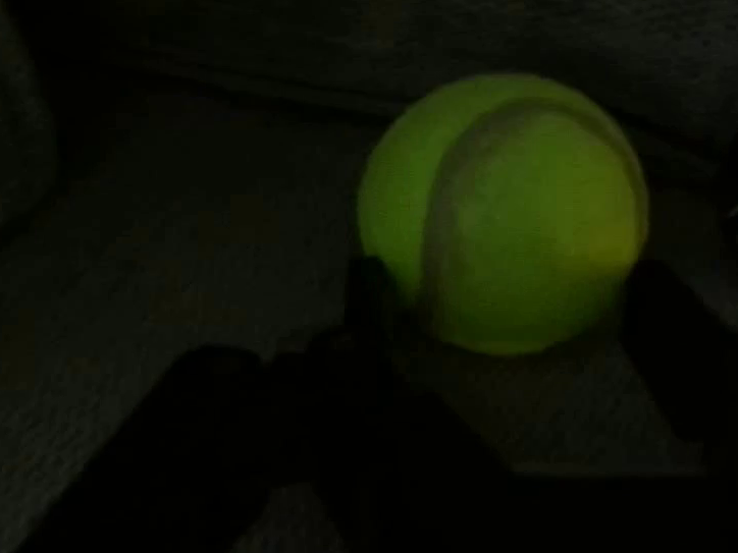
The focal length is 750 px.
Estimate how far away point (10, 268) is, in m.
0.184
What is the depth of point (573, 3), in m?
0.182
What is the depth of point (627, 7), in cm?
17.9
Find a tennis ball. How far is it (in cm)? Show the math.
Position in the image: (504, 186)
Opposite edges: (422, 98), (594, 322)
Apparent size = √((594 - 422)² + (322 - 98)²) = 282 px
Real size ≈ 6.0 cm
Depth = focal length · real size / apparent size = 750 · 6.0 / 282 = 16.0 cm
